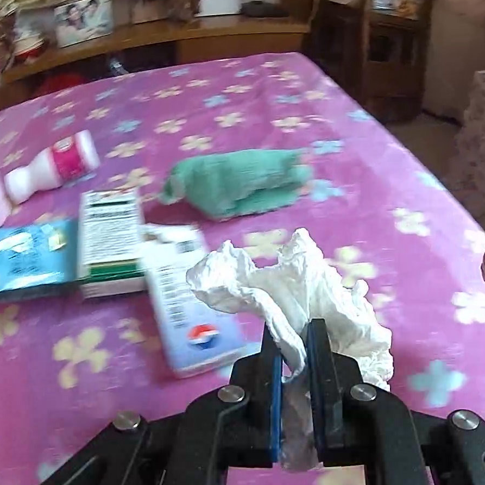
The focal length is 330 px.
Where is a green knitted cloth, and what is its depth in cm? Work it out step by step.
Location: (228, 186)
Edge pixels: (231, 152), (239, 215)
Apparent span = √((239 − 231)² + (215 − 152)²) = 64 px
True span ≈ 5.6 cm
Distance = focal length × true span / apparent span = 330 × 5.6 / 64 = 28.9 cm
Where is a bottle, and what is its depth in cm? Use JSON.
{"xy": [62, 163], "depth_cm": 28.7}
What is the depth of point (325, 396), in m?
0.08
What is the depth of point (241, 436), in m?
0.07
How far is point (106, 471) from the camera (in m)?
0.05
